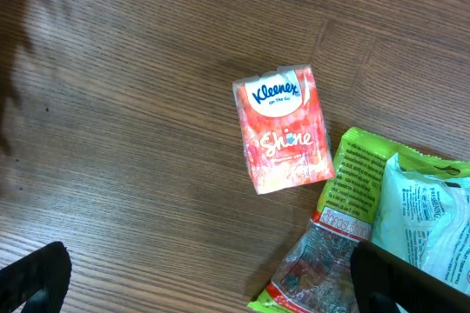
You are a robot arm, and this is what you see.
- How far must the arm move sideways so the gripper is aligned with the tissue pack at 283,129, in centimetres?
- right: 4.5 centimetres
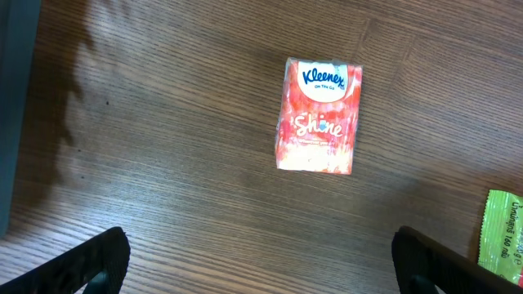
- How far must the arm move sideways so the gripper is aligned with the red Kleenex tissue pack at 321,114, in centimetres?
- right: 4.0 centimetres
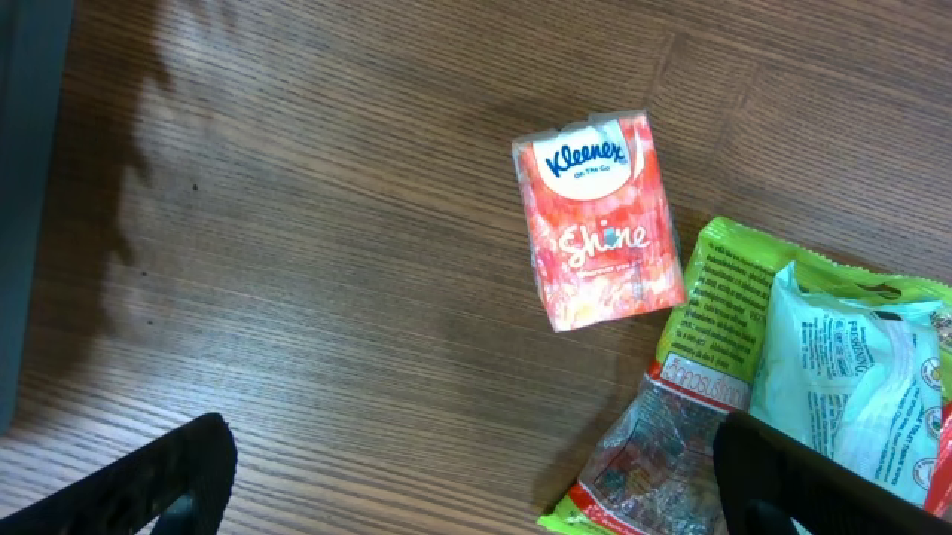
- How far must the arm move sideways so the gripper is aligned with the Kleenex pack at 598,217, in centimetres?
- right: 4.5 centimetres
